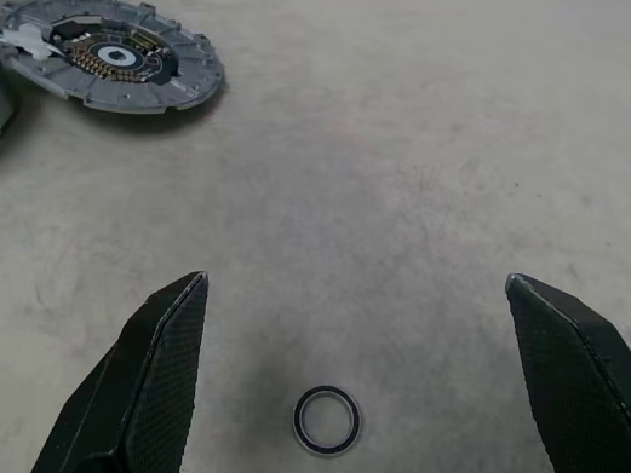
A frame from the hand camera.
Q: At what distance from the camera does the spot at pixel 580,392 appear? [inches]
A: The distance between the lens and the spot at pixel 580,392 is 3.0 inches.
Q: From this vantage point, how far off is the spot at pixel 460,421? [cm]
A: The camera sees the spot at pixel 460,421 at a depth of 13.2 centimeters.
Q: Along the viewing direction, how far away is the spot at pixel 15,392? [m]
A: Relative to the camera, the spot at pixel 15,392 sits at a depth of 0.120 meters.
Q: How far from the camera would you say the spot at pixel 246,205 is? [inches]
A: Measured from the camera, the spot at pixel 246,205 is 6.5 inches away.
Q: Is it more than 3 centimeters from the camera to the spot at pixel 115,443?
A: Yep.
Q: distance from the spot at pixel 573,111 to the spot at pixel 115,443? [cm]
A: The spot at pixel 573,111 and the spot at pixel 115,443 sit about 23.1 centimeters from each other.
